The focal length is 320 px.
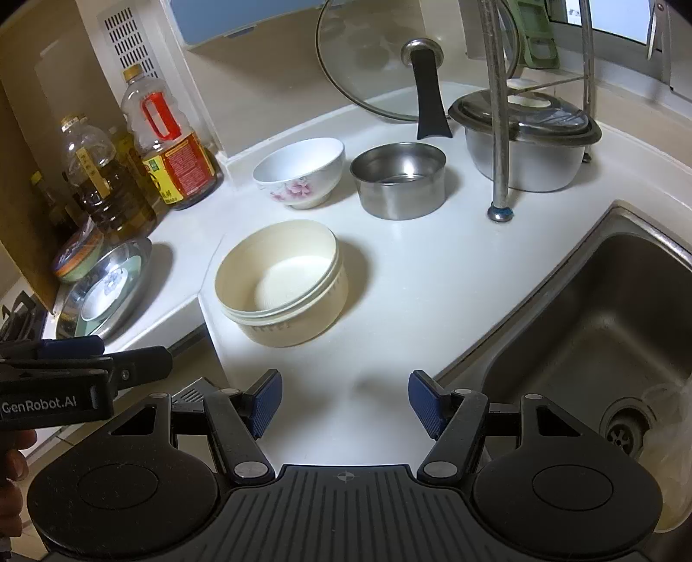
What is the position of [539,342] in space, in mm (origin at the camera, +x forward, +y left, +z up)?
(311, -219, -47)

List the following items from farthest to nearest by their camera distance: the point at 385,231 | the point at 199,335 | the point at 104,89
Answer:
the point at 104,89, the point at 199,335, the point at 385,231

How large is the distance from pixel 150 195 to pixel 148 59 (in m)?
0.313

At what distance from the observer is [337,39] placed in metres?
0.428

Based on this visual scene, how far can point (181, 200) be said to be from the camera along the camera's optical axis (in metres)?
0.515

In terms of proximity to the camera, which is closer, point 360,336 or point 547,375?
point 360,336

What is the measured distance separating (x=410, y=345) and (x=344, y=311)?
6.7 centimetres

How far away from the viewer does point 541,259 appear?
265 mm

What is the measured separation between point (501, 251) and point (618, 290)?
0.795ft

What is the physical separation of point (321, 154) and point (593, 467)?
443mm

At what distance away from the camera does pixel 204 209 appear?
0.501 meters

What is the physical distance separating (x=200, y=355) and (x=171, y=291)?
3.90 inches

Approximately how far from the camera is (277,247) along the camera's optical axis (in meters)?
0.322

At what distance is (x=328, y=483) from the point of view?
0.175ft

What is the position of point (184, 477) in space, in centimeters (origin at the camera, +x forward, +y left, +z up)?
(5.0, 3.1, -3.4)

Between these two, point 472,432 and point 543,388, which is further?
point 543,388

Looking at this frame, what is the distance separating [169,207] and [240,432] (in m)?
0.593

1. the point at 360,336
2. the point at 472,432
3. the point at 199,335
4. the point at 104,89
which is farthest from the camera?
the point at 104,89

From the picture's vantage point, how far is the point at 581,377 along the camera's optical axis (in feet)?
1.148

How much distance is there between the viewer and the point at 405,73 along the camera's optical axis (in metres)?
0.531

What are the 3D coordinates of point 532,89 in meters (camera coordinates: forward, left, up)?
(0.271, -0.221, 0.246)

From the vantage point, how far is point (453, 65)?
0.499 metres

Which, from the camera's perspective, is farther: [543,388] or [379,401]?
[543,388]
